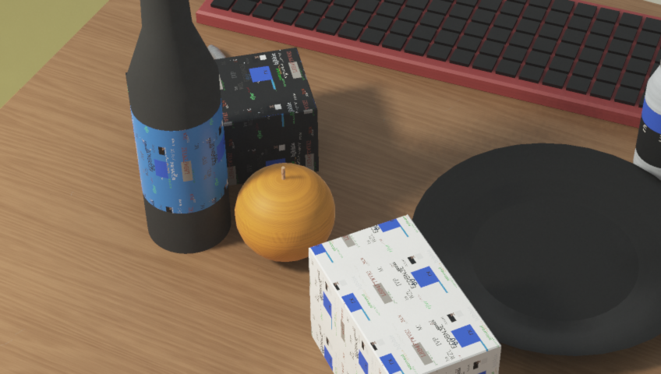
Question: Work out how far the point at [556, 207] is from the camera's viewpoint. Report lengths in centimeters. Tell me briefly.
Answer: About 102.5 cm from the camera.

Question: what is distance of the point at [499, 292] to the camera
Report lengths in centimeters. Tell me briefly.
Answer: 96.6 cm from the camera.

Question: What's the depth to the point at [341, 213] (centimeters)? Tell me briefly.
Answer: Maybe 102.9 cm.

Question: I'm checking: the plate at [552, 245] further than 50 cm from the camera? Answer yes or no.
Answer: Yes

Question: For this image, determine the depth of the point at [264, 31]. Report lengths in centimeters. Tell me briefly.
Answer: Around 117.0 cm.

